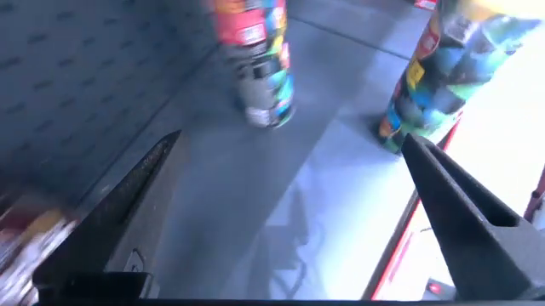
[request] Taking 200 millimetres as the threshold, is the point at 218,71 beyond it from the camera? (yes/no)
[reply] yes
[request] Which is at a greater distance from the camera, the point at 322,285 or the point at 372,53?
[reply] For the point at 322,285 versus the point at 372,53, the deeper object is the point at 372,53.
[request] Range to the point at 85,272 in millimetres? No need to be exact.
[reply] Along the camera's viewing axis, the point at 85,272 is 61 millimetres out.
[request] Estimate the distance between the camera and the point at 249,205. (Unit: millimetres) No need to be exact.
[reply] The camera sees the point at 249,205 at a depth of 327 millimetres.
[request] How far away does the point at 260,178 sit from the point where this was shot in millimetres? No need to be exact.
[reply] From where the picture was taken, the point at 260,178 is about 339 millimetres away.
